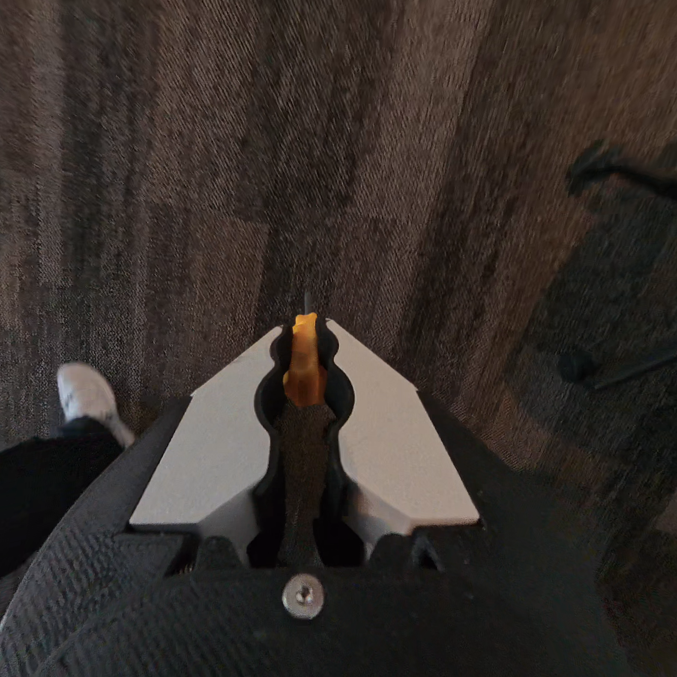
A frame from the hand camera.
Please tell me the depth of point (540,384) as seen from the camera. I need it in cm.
Maybe 78.4 cm.
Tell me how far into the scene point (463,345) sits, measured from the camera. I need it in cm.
I'd say 76.5 cm.
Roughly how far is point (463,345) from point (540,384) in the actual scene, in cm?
I'd say 19.1 cm.
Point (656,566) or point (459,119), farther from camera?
Point (656,566) lies farther out.
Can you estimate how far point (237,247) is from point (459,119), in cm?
About 47.8 cm, straight-line.
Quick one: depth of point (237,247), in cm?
I'd say 72.0 cm.
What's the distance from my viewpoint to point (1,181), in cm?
It's 69.3 cm away.
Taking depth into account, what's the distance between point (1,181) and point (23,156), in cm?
~7.9 cm
